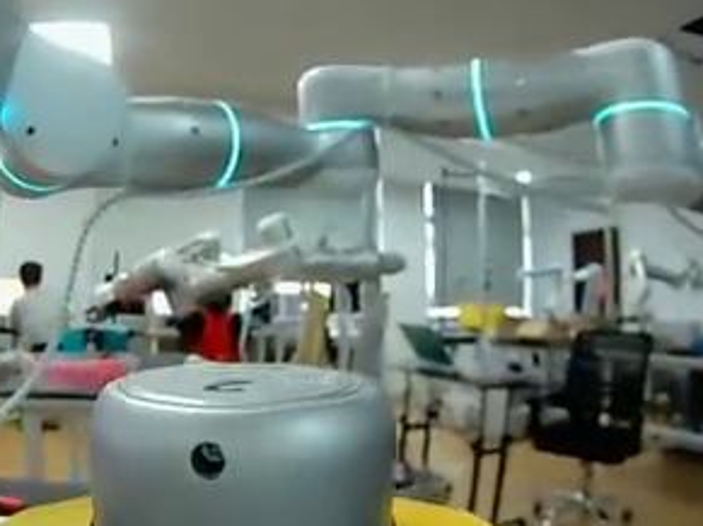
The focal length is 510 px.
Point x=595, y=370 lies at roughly 226 cm from the camera.
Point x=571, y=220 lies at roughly 546 cm from the camera.
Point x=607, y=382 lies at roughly 217 cm from the camera.
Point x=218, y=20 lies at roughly 271 cm from the camera.
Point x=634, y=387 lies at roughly 203 cm from the camera.
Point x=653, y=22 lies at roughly 256 cm from the camera.
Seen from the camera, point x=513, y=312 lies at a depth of 478 cm.
